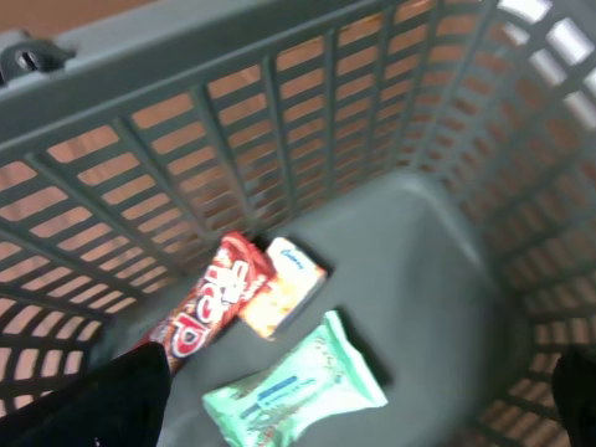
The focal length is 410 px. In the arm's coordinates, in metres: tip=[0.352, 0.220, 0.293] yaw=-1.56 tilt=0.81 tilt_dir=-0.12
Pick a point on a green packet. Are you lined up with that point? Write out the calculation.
Green packet: pixel (319, 385)
Spot straight below the gripper: (315, 367)
Error right in the picture: about 0.004 m
Error up in the picture: about -0.014 m
Picture right, in the arm's axes = (cos(yaw), sin(yaw)) = (cos(-1.56), sin(-1.56)) = (0.011, -1.000)
Picture up, in the arm's axes = (-sin(yaw), cos(yaw)) = (1.000, 0.011)
Move = error right * picture right + error up * picture up = 0.004 * (0.011, -1.000) + (-0.014) * (1.000, 0.011) = (-0.014, -0.004) m
New position = tip + move = (0.352, 0.220) + (-0.014, -0.004) = (0.338, 0.216) m
Distance to move = sqrt((-0.014)^2 + (-0.004)^2) = 0.015 m
Lined up (within 0.02 m)? 0.015 < 0.02, so yes
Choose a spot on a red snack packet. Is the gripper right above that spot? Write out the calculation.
Red snack packet: pixel (239, 272)
Spot straight below the gripper: (315, 367)
Error right in the picture: about -0.065 m
Error up in the picture: about 0.072 m
Picture right, in the arm's axes = (cos(yaw), sin(yaw)) = (cos(-1.56), sin(-1.56)) = (0.011, -1.000)
Picture up, in the arm's axes = (-sin(yaw), cos(yaw)) = (1.000, 0.011)
Move = error right * picture right + error up * picture up = -0.065 * (0.011, -1.000) + 0.072 * (1.000, 0.011) = (0.071, 0.066) m
New position = tip + move = (0.352, 0.220) + (0.071, 0.066) = (0.423, 0.286) m
Distance to move = sqrt(0.071^2 + 0.066^2) = 0.097 m
Lined up (within 0.02 m)? 0.097 >= 0.02, so no
